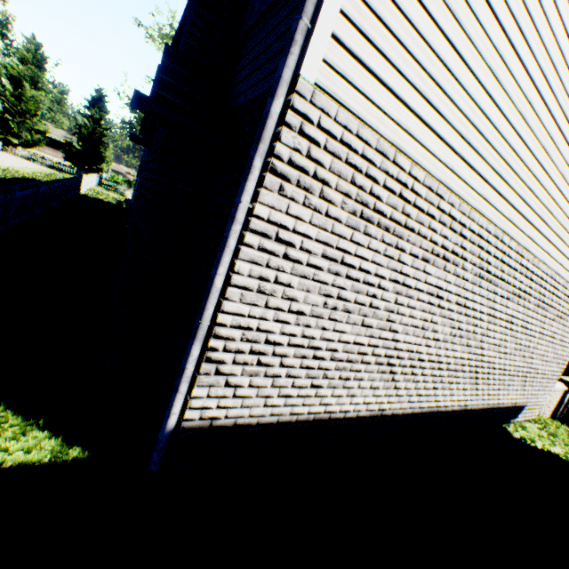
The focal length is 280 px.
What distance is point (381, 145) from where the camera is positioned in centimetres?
257

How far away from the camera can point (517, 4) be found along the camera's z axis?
9.18 ft

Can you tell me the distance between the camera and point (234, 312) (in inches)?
94.7

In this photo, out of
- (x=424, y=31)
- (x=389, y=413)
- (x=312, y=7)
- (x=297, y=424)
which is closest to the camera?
(x=312, y=7)

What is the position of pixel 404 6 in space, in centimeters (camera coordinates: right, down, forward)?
(94, -219, 224)

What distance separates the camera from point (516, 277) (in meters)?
4.70

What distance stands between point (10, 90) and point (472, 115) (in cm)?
5122

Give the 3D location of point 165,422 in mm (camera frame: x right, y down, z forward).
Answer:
(-1046, 1219, 2508)

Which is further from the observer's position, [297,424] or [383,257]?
[297,424]

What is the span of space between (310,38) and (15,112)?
49.8 meters

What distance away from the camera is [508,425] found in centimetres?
705

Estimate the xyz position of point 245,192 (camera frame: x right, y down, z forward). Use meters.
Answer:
(-0.30, -0.70, 2.17)

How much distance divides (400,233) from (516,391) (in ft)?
20.5

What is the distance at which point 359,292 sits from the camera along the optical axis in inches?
120

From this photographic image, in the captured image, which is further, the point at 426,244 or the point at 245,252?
the point at 426,244

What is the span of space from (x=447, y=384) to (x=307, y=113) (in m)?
4.72

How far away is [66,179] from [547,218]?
1833cm

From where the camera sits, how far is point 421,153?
2.83m

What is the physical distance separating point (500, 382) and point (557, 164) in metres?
4.20

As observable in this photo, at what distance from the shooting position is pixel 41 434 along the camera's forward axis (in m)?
2.67

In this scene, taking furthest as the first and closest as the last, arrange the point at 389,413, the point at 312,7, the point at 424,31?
the point at 389,413 > the point at 424,31 > the point at 312,7

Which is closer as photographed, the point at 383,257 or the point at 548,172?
the point at 383,257

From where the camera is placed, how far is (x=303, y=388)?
3115mm
